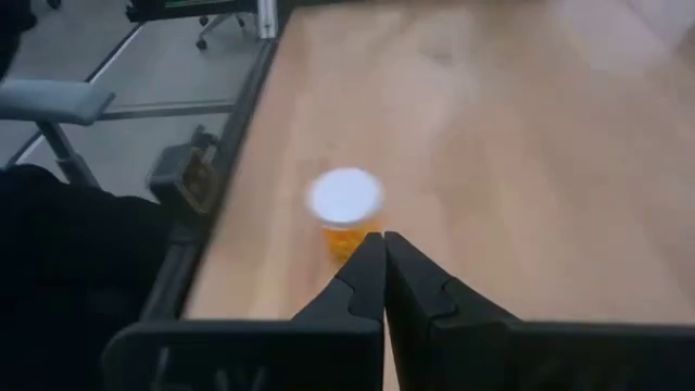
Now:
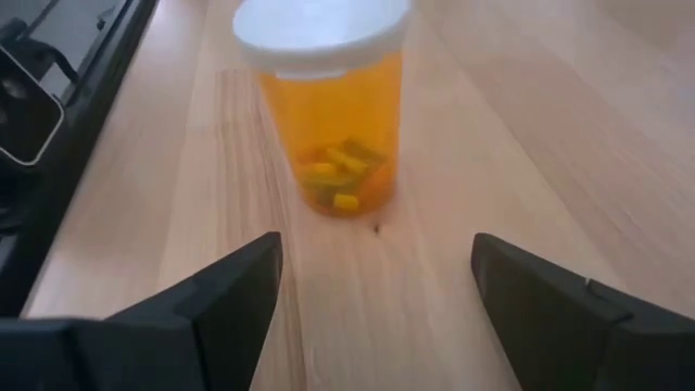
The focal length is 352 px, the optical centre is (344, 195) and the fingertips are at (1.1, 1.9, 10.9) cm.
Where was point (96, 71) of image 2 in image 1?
[228, 141]
